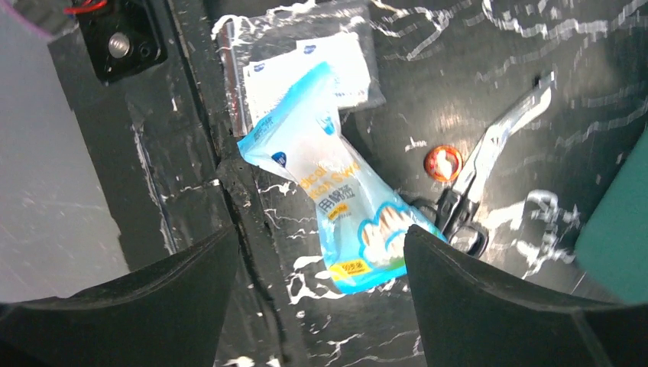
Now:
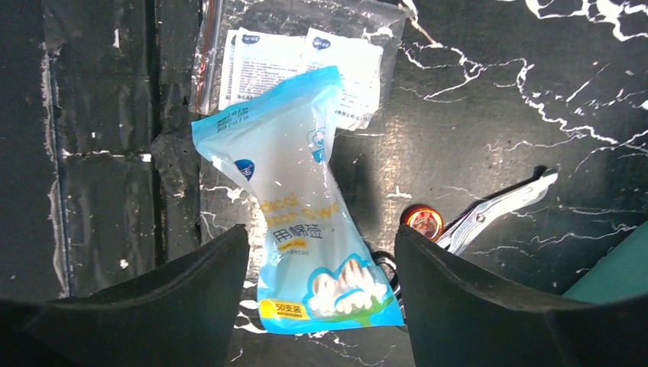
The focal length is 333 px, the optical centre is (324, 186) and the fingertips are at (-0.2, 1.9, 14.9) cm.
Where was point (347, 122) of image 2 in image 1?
[348, 100]
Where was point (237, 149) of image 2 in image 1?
[270, 147]
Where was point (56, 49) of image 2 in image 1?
[141, 127]
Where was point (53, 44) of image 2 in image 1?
[138, 125]
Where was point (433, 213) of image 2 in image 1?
[450, 150]
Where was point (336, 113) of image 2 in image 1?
[336, 95]
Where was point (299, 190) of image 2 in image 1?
[322, 160]
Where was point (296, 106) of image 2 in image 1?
[303, 100]
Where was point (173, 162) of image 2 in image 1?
[235, 180]
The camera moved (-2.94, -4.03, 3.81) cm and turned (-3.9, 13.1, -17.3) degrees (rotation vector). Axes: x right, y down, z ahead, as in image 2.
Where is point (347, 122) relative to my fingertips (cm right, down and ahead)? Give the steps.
Same point in image 1: (348, 100)
Lens distortion: small
With the camera's turn undone = (348, 100) rotated by (3.9, -13.1, 17.3) degrees = (301, 75)
Parallax in y = 75 - 122 = -47 px
Pixels from centre = 75 - 186 = -111 px
Depth = (focal length · move down - pixels from centre · move ahead) / parallax = (333 · (-4.03) - (-111) · 3.81) / (-47) = (-1341.99 - (-422.91)) / (-47) = -919.08 / (-47) = 19.6 cm
Right of the camera = (x - centre x) · depth / focal length = (347 - 324) · 19.6 / 333 = 1.4 cm
Down from the camera = (y - centre y) · depth / focal length = (122 - 186) · 19.6 / 333 = -3.8 cm
From the fingertips = (right, down, depth) - fingertips = (1.4, -3.8, 19.6) - (-0.2, 1.9, 14.9) = (1.6, -5.7, 4.7) cm
Between the fingers? no
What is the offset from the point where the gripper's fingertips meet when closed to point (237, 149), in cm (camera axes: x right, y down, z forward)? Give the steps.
Same point in image 1: (270, 147)
Lens distortion: small
With the camera's turn undone = (270, 147) rotated by (3.9, -13.1, 17.3) degrees = (207, 93)
Parallax in y = 93 - 149 = -56 px
Pixels from centre = 93 - 186 = -93 px
Depth = (focal length · move down - pixels from centre · move ahead) / parallax = (333 · (-4.03) - (-93) · 3.81) / (-56) = (-1341.99 - (-354.33)) / (-56) = -987.66 / (-56) = 17.6 cm
Right of the camera = (x - centre x) · depth / focal length = (237 - 324) · 17.6 / 333 = -4.6 cm
Down from the camera = (y - centre y) · depth / focal length = (149 - 186) · 17.6 / 333 = -2.0 cm
From the fingertips = (right, down, depth) - fingertips = (-4.6, -2.0, 17.6) - (-0.2, 1.9, 14.9) = (-4.4, -3.9, 2.7) cm
Between the fingers? no
